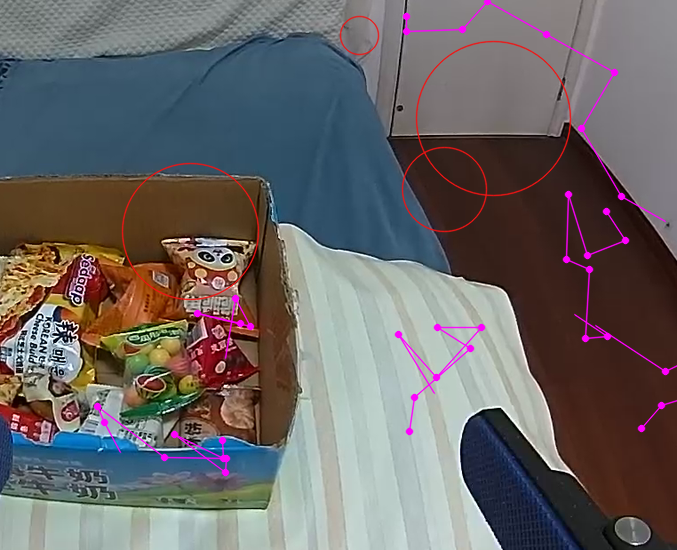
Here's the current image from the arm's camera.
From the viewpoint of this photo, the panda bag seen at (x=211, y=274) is 44.2cm away.
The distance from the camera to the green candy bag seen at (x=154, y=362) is 38.3cm.
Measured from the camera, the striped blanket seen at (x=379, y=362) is 46.5cm away.
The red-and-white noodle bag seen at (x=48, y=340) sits 38.4cm from the camera.
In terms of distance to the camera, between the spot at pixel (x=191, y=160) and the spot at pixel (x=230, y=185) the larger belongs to the spot at pixel (x=191, y=160).
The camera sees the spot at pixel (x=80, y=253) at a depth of 45.5cm.
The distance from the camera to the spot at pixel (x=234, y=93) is 135.7cm.
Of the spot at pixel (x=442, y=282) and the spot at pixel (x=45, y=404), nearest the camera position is the spot at pixel (x=45, y=404).
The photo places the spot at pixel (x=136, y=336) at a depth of 39.1cm.
